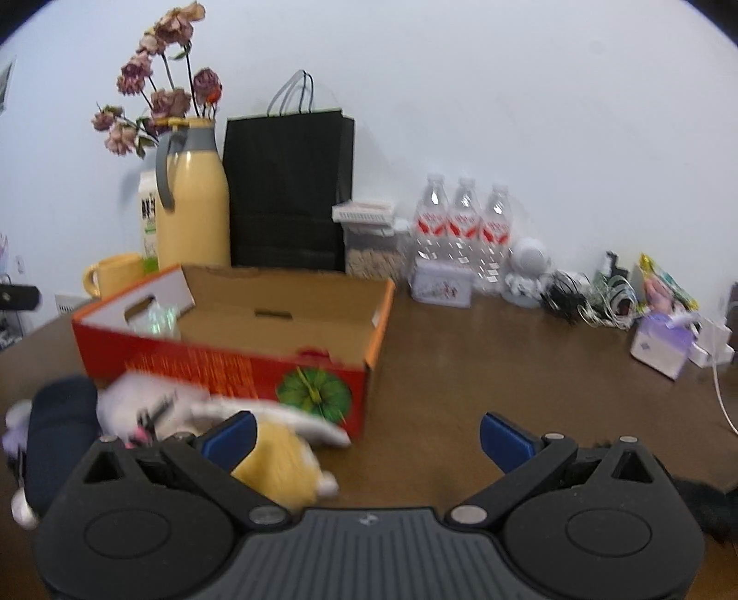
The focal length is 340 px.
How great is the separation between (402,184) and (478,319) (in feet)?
1.041

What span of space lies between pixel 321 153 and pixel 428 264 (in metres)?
0.270

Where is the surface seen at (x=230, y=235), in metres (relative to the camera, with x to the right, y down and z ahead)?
(-0.278, -0.195, 0.624)

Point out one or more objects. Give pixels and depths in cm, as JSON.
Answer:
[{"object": "tissue box", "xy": [660, 346], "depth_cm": 39.7}, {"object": "open red-and-orange cardboard box", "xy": [222, 365], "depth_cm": 25.0}, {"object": "tin", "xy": [443, 286], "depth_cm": 57.4}, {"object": "yellow-and-white plush toy", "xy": [282, 455], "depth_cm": 17.6}]

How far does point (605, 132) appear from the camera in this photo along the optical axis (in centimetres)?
50.4

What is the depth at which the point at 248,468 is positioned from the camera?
0.165 m

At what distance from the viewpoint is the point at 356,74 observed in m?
0.554

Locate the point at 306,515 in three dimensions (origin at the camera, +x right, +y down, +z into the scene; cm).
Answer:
(-1.1, 3.3, 5.5)

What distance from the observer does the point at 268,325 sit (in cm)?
45.0

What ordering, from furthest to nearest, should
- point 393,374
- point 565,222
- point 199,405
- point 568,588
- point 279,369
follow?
point 565,222 → point 393,374 → point 279,369 → point 199,405 → point 568,588

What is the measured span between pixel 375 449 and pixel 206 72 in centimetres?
65.5

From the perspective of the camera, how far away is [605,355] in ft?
1.446

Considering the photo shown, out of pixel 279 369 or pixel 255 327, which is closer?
pixel 279 369

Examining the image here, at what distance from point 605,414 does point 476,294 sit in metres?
0.383

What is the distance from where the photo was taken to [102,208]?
2.503 feet

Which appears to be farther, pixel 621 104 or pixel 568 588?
pixel 621 104

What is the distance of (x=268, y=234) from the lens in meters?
0.611

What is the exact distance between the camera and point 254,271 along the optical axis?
45.4 centimetres
